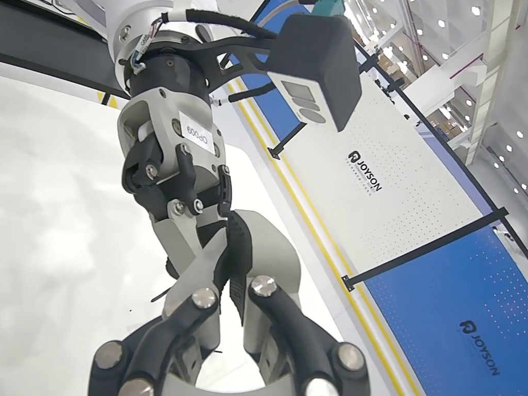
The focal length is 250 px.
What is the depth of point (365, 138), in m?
1.573
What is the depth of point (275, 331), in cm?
7.7
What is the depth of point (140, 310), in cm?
30.0
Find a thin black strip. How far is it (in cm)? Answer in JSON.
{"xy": [349, 281], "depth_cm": 173.0}
